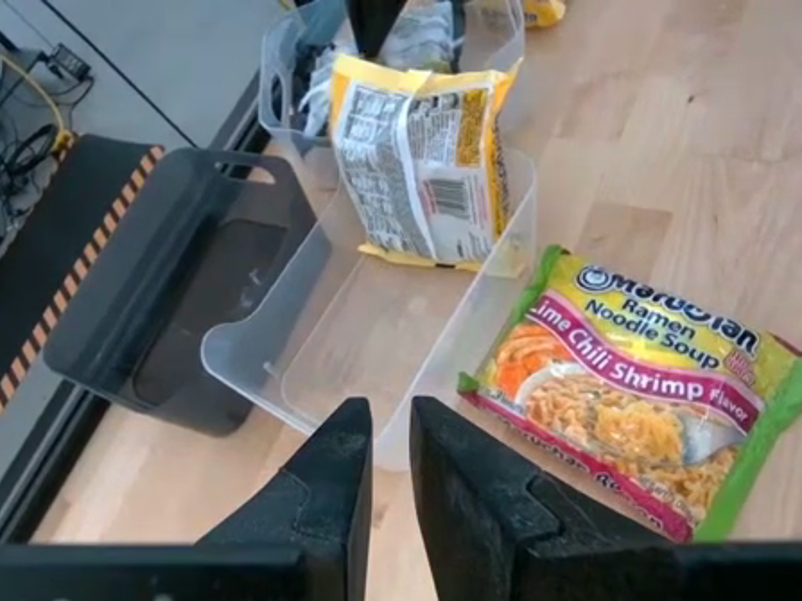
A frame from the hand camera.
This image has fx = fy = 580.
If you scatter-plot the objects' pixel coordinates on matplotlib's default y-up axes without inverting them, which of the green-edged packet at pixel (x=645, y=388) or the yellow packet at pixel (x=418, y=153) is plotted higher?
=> The green-edged packet
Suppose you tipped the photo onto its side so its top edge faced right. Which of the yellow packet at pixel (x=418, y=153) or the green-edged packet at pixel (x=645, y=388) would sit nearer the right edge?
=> The yellow packet
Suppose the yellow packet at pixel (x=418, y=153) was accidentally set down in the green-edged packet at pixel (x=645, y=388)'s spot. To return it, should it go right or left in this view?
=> Left
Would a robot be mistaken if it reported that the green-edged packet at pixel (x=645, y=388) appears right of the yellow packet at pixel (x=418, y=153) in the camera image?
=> No
